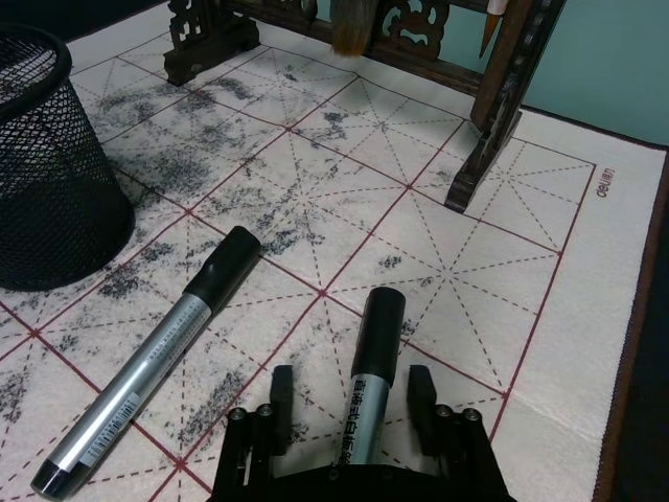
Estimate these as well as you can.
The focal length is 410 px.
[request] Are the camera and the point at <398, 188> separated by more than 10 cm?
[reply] yep
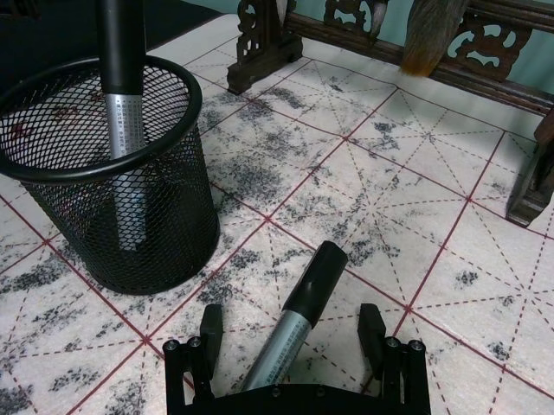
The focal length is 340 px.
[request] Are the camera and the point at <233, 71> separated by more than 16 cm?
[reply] yep
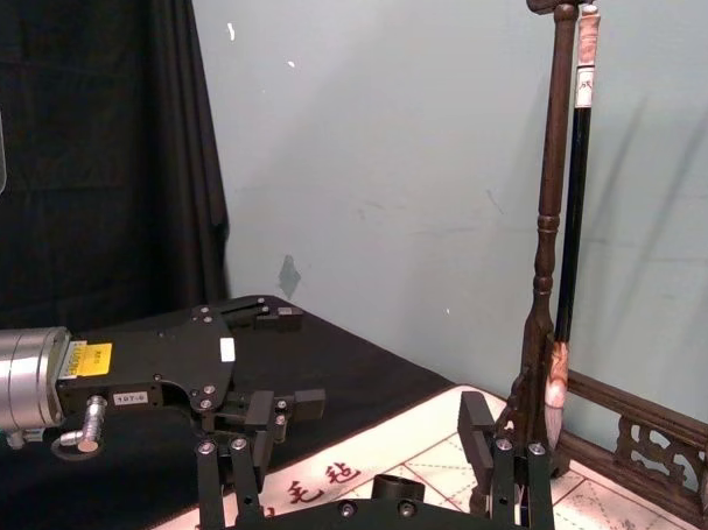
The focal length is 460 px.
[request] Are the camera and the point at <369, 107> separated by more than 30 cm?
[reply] yep
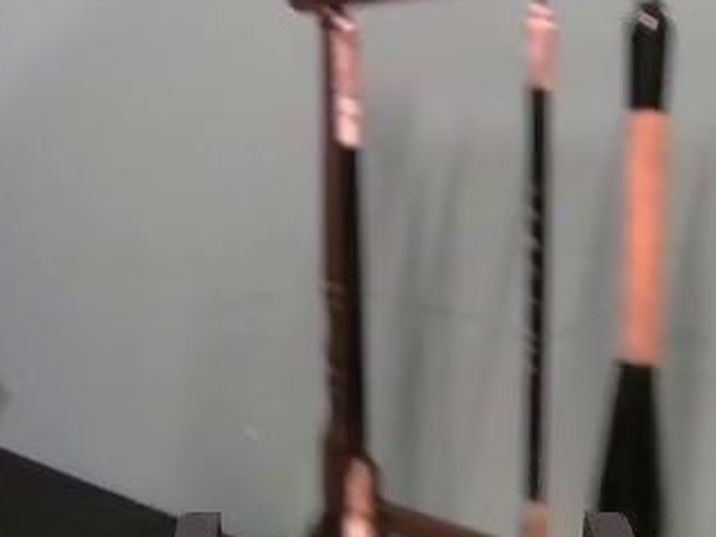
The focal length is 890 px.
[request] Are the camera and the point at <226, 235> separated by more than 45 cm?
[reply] yep
